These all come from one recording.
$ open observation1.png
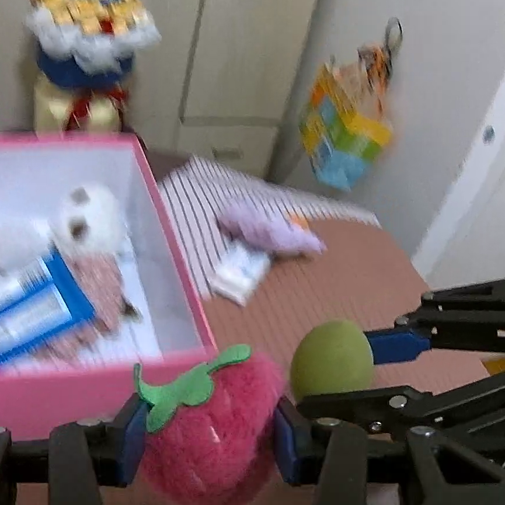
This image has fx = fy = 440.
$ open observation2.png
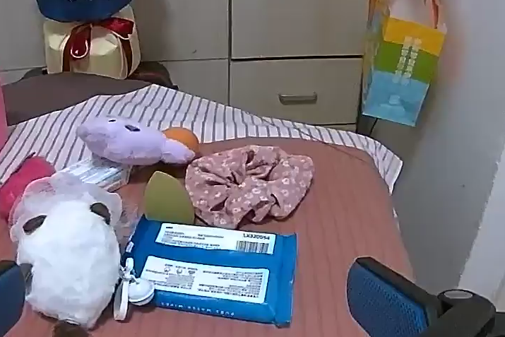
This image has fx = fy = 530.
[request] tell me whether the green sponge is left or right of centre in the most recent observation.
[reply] left
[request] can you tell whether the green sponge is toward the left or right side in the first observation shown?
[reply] right
